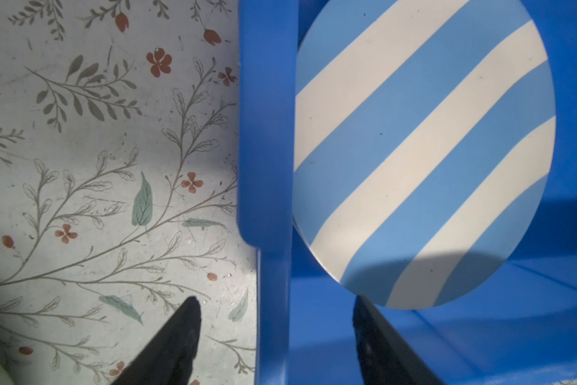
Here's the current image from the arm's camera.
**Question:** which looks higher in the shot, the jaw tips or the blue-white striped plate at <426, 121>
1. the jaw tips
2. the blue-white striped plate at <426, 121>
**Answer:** 2

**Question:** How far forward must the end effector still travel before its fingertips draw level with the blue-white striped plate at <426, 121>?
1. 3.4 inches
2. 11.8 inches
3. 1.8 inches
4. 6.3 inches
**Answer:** 1

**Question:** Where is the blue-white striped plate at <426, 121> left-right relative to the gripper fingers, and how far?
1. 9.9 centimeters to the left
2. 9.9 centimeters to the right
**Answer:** 2

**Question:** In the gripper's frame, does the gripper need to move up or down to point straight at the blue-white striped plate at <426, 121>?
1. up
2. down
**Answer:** 1

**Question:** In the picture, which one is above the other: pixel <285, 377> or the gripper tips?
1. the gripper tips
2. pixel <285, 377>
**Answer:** 1

